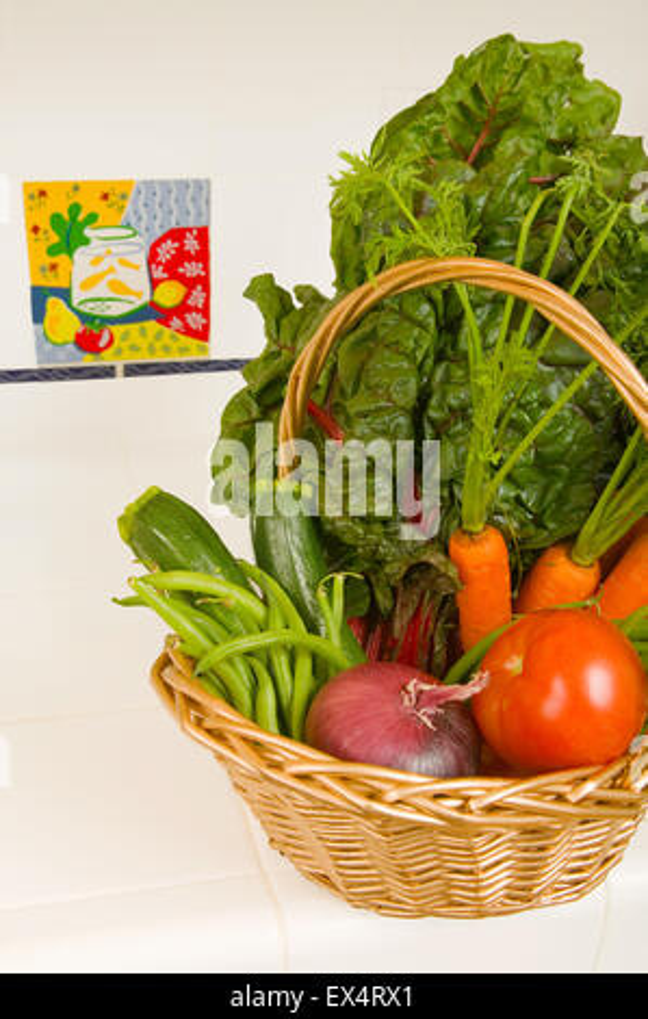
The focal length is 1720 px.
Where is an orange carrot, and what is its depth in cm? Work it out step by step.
Pixel: (482, 582)
Endpoints: (482, 636), (484, 527)
Size in the image = sqrt((484 - 482)^2 + (636 - 527)^2) = 109 px
Real size ≈ 5.7 cm
Distance = focal length * real size / size in the image = 1720 * 5.7 / 109 = 89.9 cm
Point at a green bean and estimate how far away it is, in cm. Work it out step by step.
Pixel: (300, 651)
Endpoints: (256, 566), (300, 738)
Size in the image = sqrt((300 - 256)^2 + (738 - 566)^2) = 178 px
Real size ≈ 8.7 cm
Distance = focal length * real size / size in the image = 1720 * 8.7 / 178 = 84.1 cm
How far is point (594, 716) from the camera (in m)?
0.79
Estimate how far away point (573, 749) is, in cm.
79.4
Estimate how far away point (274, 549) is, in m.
0.91
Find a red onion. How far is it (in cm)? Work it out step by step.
Pixel: (395, 720)
Endpoints: (310, 705), (477, 736)
Size in the image = sqrt((477 - 310)^2 + (736 - 705)^2) = 170 px
Real size ≈ 7.9 cm
Distance = focal length * real size / size in the image = 1720 * 7.9 / 170 = 79.9 cm
